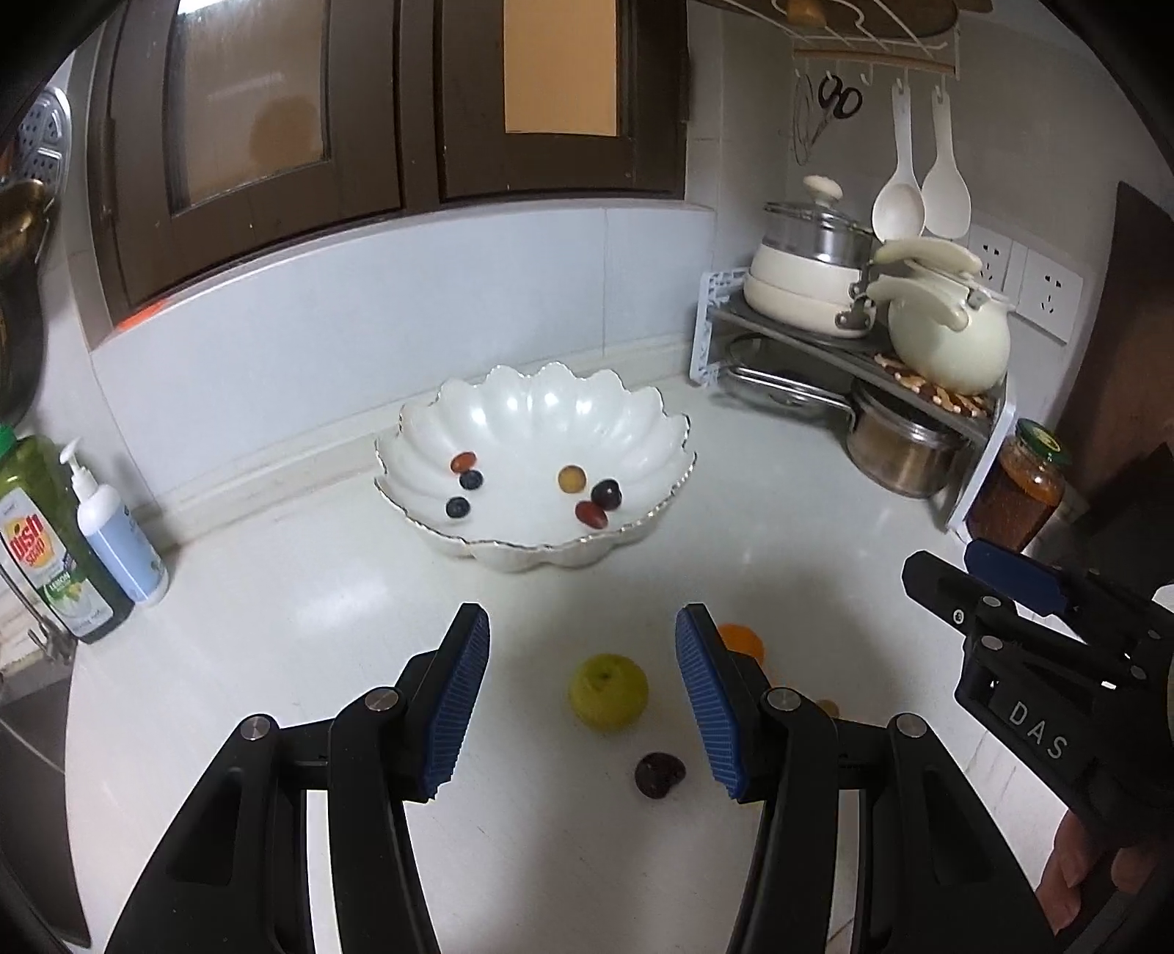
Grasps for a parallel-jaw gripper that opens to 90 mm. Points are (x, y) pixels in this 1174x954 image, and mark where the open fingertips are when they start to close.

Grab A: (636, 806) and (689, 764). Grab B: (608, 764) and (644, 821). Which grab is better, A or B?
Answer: A

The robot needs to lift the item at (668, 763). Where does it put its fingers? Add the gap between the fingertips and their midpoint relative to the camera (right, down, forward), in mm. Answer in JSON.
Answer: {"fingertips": [[621, 760], [693, 795]], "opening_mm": 50, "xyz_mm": [44, 165, 227]}

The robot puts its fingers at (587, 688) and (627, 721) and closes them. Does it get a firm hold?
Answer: No

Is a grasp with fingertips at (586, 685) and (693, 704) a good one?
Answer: No

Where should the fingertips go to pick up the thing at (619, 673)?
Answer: [[553, 698], [662, 709]]

